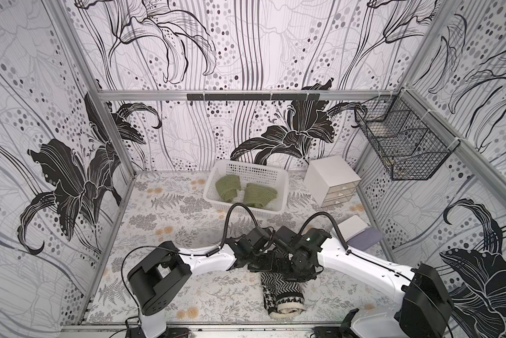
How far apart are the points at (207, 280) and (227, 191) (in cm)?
38.3
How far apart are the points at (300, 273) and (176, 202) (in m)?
0.658
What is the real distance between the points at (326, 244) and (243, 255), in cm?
21.5
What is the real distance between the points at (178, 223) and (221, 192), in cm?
23.6
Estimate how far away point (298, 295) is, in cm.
73.4
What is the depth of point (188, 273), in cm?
47.2
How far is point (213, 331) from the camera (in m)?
0.776
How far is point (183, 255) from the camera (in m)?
0.502
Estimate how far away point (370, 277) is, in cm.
47.9
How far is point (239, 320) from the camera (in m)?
0.796
